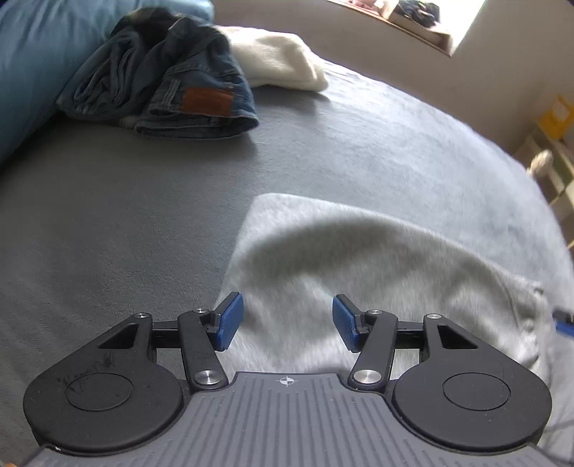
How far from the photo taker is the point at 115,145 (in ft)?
0.875

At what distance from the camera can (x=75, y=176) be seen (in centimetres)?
23.0

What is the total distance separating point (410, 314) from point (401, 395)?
179mm

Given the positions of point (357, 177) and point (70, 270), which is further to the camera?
point (357, 177)

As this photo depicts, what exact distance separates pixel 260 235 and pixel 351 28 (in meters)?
1.272

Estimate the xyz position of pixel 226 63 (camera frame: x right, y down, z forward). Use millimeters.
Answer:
(-83, -242, 299)

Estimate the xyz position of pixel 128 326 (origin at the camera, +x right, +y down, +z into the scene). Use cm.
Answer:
(-5.7, 2.9, 8.1)

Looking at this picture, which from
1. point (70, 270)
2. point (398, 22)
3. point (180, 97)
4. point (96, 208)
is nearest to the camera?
point (70, 270)

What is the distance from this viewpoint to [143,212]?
0.232 meters

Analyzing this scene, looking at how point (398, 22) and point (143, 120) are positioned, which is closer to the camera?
point (143, 120)

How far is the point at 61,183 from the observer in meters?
0.220

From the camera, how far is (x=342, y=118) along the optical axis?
41.1 cm

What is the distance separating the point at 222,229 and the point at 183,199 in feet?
0.173

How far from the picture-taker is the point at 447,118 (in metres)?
0.604

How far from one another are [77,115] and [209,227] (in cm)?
29.0

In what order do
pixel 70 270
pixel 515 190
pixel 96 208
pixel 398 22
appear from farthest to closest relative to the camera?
pixel 398 22 > pixel 515 190 > pixel 96 208 > pixel 70 270

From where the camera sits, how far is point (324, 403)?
0.054m

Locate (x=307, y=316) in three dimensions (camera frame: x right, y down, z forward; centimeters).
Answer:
(1.4, 5.3, 19.3)

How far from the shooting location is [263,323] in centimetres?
18.4

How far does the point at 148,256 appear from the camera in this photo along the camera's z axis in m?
0.211

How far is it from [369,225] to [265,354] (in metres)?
0.138

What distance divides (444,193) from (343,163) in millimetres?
184

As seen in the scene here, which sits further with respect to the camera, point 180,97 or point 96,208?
point 180,97
